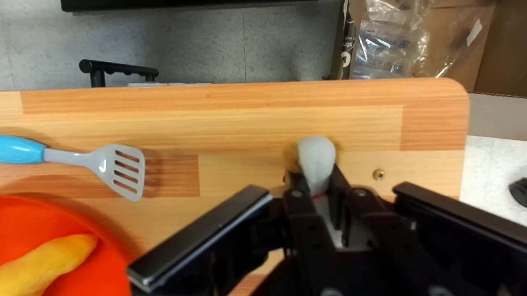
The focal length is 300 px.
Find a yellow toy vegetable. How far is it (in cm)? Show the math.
Position in the image: (28, 274)
Opposite edges: (38, 246), (55, 278)
Size in pixels = sqrt((55 - 38)^2 + (278 - 246)^2) = 36 px
Actual size: about 2.4 cm
Distance from the camera = focal length * actual size / size in pixels = 300 * 2.4 / 36 = 20.0 cm
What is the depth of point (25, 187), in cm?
21.6
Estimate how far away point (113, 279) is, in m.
0.225
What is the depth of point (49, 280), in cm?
20.1
